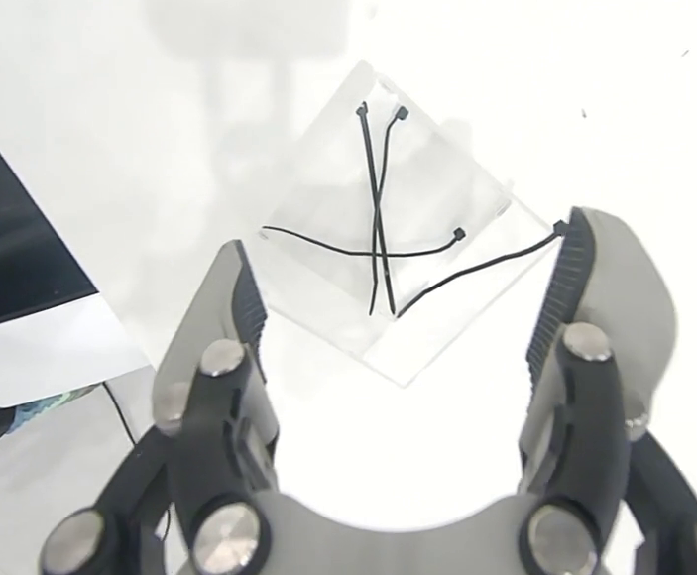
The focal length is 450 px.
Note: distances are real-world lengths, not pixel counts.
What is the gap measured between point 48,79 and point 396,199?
0.464 ft

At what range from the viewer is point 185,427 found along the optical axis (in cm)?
8.4

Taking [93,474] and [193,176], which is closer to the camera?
[193,176]

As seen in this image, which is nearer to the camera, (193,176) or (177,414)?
(177,414)

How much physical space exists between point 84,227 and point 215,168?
63 millimetres

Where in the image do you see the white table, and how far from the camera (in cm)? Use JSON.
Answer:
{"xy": [619, 36], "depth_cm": 15.8}

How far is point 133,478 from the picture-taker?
89 mm

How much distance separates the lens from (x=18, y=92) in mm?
174

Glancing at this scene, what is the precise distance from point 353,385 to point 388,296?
0.06 metres

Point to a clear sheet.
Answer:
[449,176]

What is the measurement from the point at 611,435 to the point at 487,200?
143mm

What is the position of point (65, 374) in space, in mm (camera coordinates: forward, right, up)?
(669, -374, -108)

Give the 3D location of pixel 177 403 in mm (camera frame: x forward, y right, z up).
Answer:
(89, -30, -20)

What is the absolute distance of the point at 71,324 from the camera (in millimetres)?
617

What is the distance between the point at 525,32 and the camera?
15.9cm

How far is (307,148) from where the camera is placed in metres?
0.18

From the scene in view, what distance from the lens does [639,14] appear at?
0.15m

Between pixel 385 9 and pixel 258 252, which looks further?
pixel 258 252

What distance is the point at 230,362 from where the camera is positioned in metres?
0.09
